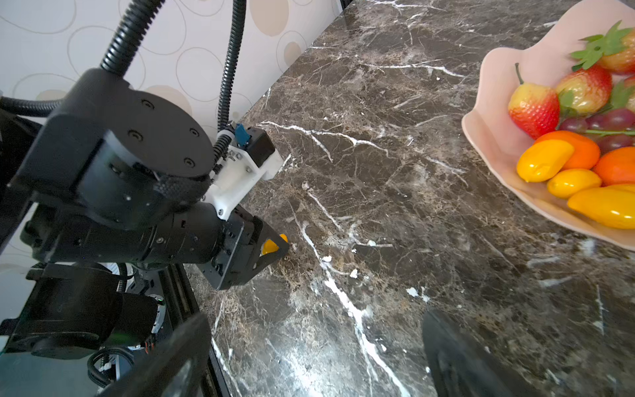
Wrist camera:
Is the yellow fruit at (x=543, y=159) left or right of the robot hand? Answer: Right.
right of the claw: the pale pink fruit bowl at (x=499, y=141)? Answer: Yes.
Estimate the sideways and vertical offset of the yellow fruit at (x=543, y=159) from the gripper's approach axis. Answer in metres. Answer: Right by 0.19 metres and up by 0.03 metres.
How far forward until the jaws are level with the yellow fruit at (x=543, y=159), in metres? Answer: Around 0.12 metres.
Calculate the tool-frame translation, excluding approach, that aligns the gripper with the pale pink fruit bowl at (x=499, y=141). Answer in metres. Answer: Right by 0.19 metres and up by 0.03 metres.
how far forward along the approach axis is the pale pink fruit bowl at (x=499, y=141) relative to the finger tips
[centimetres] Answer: Around 17 centimetres.
